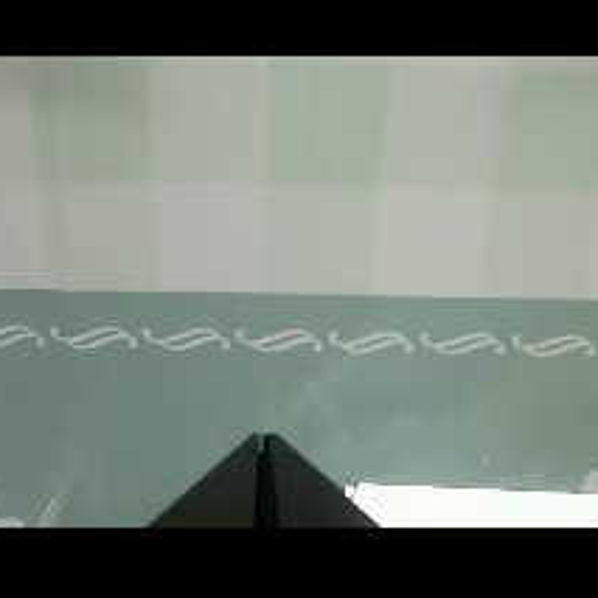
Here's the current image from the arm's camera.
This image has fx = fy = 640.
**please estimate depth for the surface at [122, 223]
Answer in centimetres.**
24.2 cm

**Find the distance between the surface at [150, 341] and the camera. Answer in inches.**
10.1 in

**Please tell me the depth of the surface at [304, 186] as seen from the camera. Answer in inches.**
9.6 in

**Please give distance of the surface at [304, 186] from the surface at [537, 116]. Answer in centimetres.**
8.7 cm

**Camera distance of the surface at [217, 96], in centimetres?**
23.2 cm

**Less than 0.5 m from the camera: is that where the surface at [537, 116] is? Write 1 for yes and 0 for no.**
1

